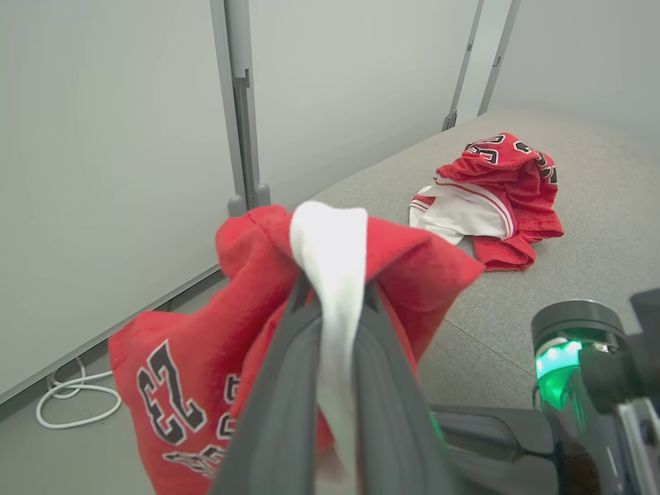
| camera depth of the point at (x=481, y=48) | 121.8 cm |
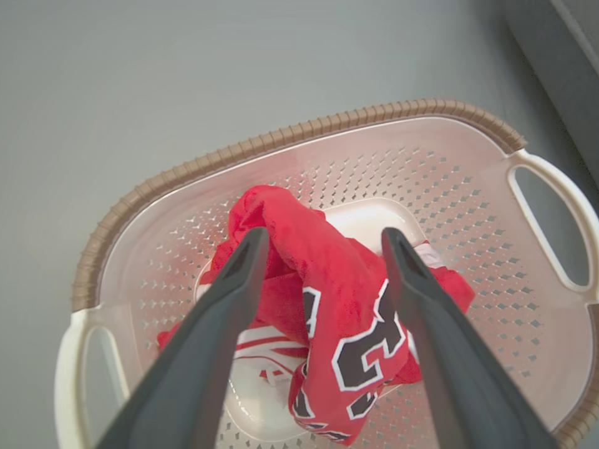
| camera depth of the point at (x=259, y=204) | 17.5 cm |
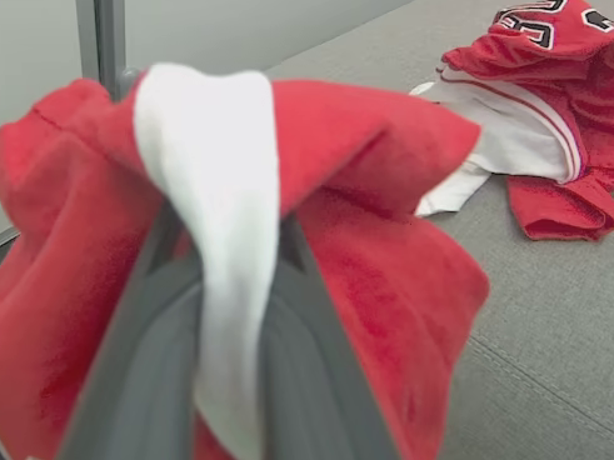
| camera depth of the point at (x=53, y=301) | 10.2 cm |
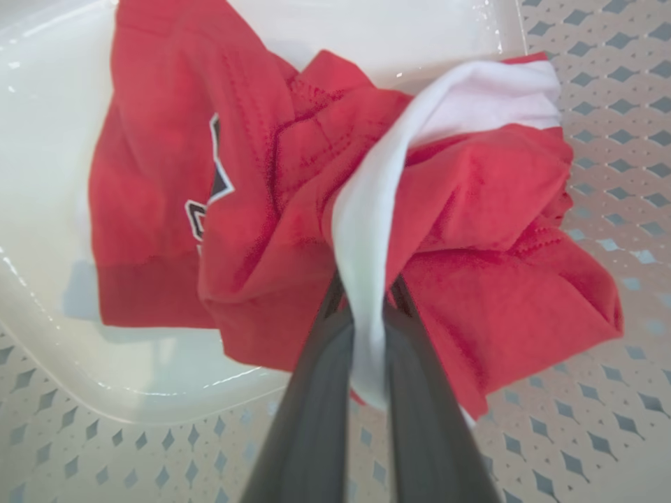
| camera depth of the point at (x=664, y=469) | 9.3 cm |
